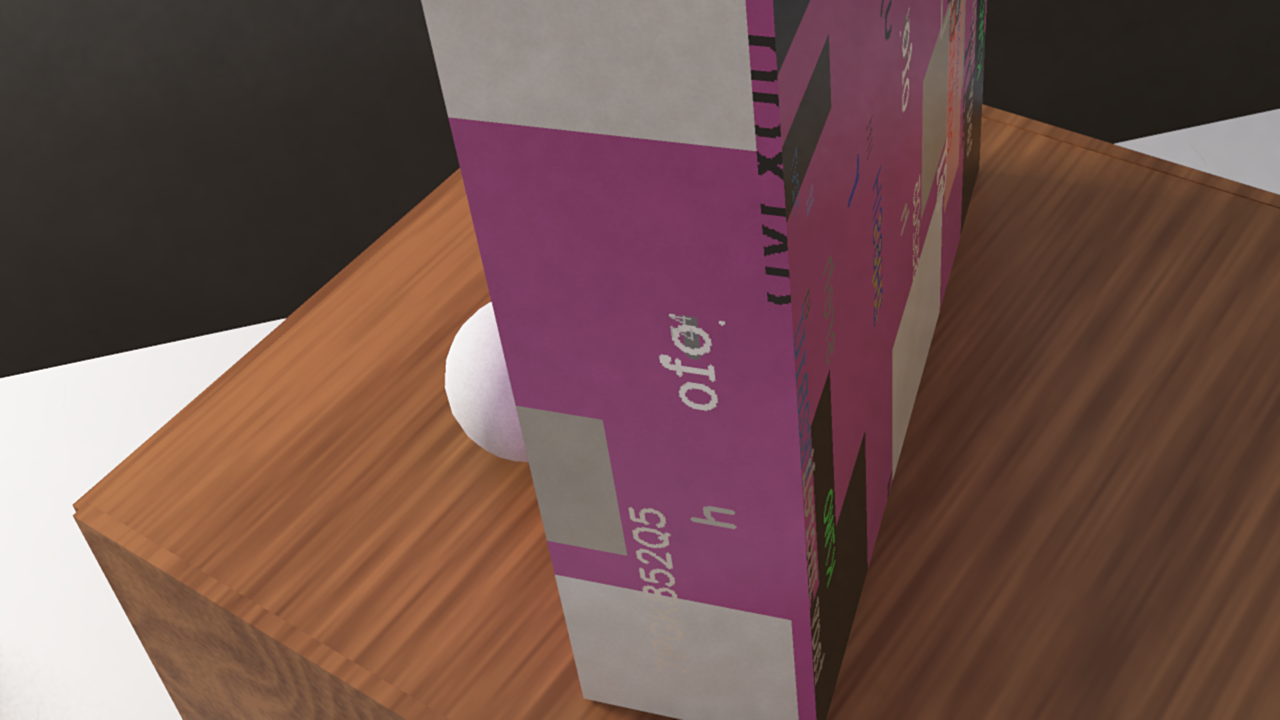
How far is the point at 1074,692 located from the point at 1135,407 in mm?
88

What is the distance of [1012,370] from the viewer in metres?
0.434

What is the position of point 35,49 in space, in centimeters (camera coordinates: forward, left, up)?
(101.4, 36.9, 18.9)

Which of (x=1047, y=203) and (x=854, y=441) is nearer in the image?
(x=854, y=441)

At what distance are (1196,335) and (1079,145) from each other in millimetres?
84

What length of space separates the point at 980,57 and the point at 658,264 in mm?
218

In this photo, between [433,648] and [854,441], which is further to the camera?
[433,648]

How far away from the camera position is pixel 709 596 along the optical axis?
13.06 inches

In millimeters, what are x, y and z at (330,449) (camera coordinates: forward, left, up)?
(440, 82, -24)

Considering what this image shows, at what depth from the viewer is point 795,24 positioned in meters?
0.242

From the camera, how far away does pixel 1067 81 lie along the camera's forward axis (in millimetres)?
1186

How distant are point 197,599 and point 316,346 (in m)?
0.086

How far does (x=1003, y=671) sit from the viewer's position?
369 mm

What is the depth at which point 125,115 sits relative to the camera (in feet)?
3.470

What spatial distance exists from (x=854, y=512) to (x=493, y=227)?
12.3 cm

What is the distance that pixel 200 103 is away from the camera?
3.485 ft

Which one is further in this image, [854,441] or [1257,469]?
[1257,469]

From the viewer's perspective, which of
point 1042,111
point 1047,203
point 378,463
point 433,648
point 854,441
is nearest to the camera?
point 854,441

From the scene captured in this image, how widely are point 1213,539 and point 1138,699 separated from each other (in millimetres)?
50

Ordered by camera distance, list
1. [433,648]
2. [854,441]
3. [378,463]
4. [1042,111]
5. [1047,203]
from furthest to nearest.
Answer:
1. [1042,111]
2. [1047,203]
3. [378,463]
4. [433,648]
5. [854,441]

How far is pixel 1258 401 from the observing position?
417 millimetres

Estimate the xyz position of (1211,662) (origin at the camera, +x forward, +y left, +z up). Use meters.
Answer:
(0.365, -0.125, -0.066)

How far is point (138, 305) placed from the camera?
3.815 feet
